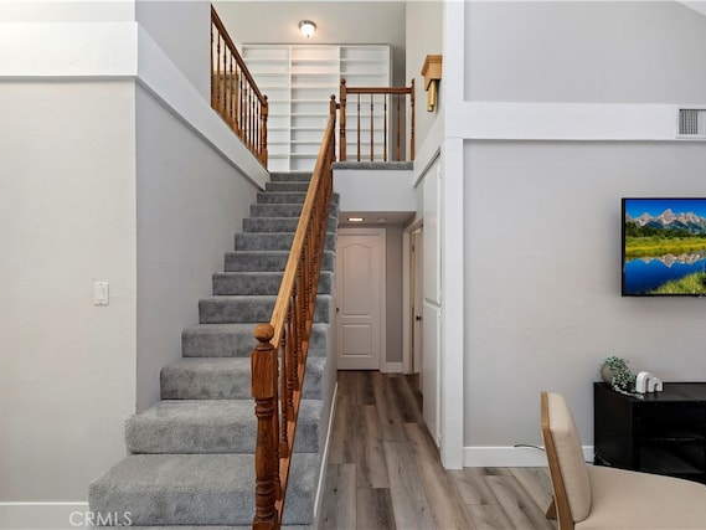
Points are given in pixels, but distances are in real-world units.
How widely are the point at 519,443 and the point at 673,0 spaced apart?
128 inches

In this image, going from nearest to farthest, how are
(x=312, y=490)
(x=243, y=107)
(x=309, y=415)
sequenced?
(x=312, y=490) → (x=309, y=415) → (x=243, y=107)

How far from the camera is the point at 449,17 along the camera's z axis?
9.53ft

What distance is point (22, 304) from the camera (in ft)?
7.22

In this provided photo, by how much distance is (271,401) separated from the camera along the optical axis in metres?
1.57

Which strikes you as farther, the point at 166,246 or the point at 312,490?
the point at 166,246

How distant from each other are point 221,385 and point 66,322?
0.88 m

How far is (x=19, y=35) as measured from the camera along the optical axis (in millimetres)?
2164

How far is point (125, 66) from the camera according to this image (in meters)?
2.21

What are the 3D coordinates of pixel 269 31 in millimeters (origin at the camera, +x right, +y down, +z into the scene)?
(-1215, -3412, 6188)

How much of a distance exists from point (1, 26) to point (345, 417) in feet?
12.2

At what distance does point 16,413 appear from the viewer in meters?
2.20

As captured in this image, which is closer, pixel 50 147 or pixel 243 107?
pixel 50 147

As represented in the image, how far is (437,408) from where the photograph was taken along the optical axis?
126 inches

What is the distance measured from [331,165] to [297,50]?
3113 mm

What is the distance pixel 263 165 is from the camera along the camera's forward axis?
503 cm

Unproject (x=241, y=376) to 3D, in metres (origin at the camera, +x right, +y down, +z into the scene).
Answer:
(-0.66, 0.66, 2.51)

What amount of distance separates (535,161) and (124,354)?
2846 mm

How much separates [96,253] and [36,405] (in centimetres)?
84

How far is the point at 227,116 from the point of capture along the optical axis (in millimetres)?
3887

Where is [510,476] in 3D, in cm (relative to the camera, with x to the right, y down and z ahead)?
(106, 142, 282)

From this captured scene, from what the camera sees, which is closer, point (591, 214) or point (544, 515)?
point (544, 515)

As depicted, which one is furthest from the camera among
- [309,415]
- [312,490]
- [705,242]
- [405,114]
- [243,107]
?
[405,114]
